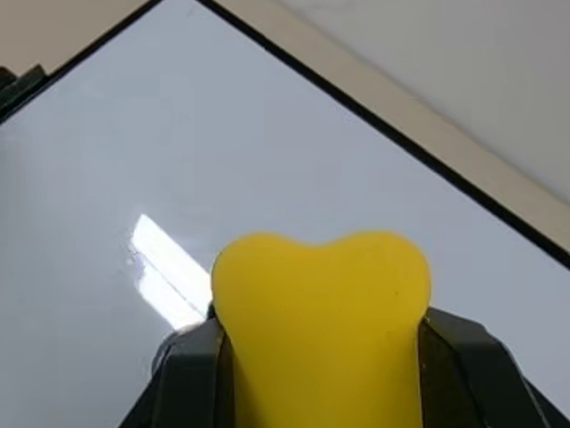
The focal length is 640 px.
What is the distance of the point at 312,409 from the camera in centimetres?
8.8

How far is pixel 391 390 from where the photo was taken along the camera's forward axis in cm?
9.0

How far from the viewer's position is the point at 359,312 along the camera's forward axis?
96 millimetres

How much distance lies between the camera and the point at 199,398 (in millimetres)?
71

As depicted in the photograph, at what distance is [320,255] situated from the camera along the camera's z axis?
0.330ft

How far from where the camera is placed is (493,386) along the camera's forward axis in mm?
72

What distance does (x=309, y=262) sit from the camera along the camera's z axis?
9.9 cm

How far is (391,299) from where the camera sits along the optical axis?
0.097 meters

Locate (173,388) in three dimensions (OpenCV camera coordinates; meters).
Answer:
(-0.013, 0.021, 0.073)

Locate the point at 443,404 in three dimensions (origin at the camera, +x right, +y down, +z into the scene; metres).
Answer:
(0.020, 0.024, 0.080)

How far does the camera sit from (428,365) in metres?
0.089

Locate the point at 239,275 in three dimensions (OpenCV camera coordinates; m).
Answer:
(-0.007, 0.010, 0.098)
